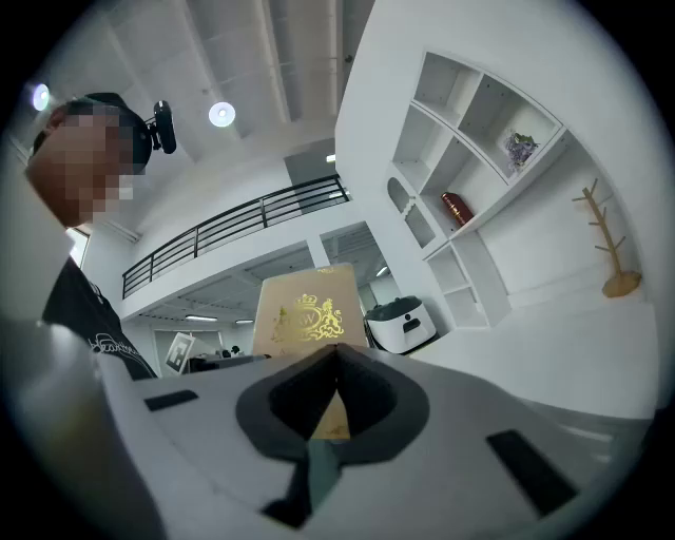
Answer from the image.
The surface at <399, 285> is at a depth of 2.03 metres.
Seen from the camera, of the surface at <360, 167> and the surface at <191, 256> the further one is the surface at <191, 256>.
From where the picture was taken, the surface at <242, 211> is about 2.77 metres away.
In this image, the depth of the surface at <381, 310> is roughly 1.36 metres.
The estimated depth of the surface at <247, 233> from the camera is 2.65 metres.
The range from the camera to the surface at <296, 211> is 2.79 metres.
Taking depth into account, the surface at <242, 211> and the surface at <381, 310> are 3.06 metres apart.
